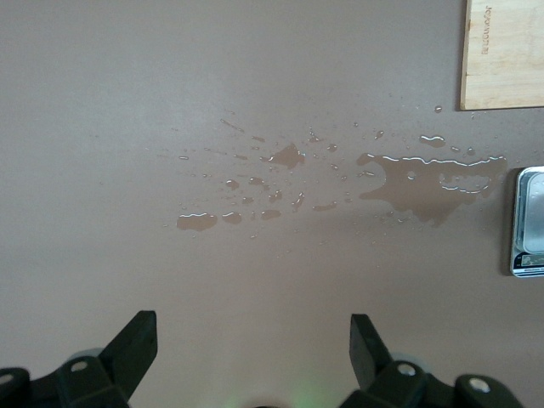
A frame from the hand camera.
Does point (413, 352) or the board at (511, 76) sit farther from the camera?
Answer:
point (413, 352)
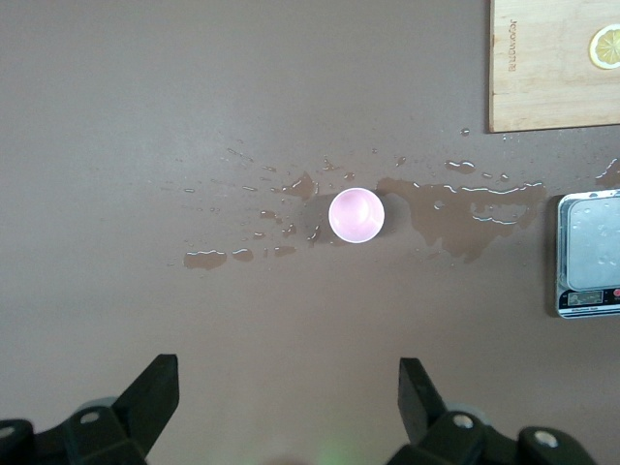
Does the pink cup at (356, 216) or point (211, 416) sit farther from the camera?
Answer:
point (211, 416)
